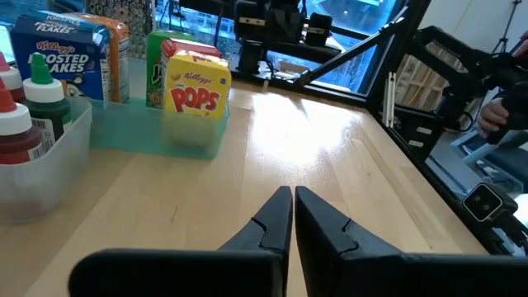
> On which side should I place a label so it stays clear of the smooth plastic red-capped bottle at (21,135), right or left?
Right.
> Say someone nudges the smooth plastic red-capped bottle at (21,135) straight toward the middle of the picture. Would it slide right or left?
Right.
